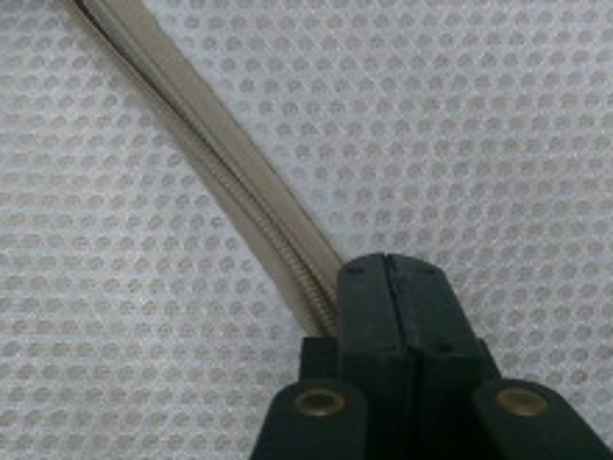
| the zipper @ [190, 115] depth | 0.121 m |
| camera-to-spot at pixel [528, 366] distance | 0.096 m |
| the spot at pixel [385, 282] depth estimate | 0.088 m |
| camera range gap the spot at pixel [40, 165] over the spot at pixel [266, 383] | 0.028 m |
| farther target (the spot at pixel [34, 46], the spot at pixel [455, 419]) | The spot at pixel [34, 46] |
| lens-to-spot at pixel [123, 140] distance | 0.121 m |
